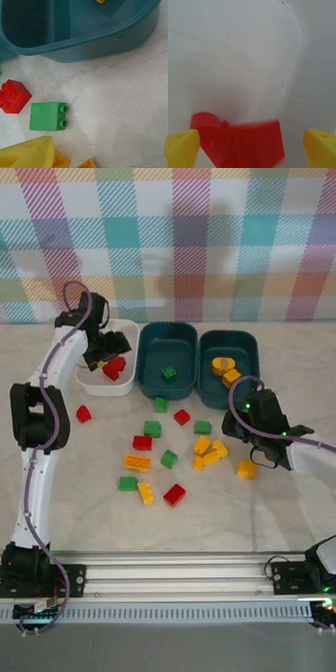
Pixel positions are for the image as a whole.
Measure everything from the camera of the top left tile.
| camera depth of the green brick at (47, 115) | 18cm. |
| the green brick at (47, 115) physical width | 4cm. |
